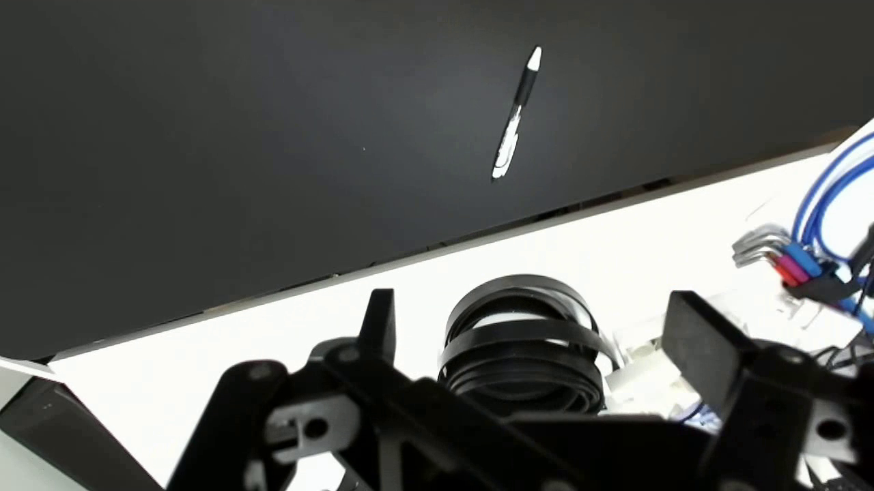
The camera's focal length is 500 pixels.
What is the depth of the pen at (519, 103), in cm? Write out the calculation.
True size ≈ 13.6 cm
Edge pixels: (496, 179), (538, 45)
Size in pixels = √((538 - 496)² + (179 - 45)²) = 140 px
Distance = focal length × true size / size in pixels = 500 × 13.6 / 140 = 48.6 cm
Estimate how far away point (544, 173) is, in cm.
52.9
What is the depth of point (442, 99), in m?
0.49
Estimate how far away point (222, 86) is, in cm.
47.5
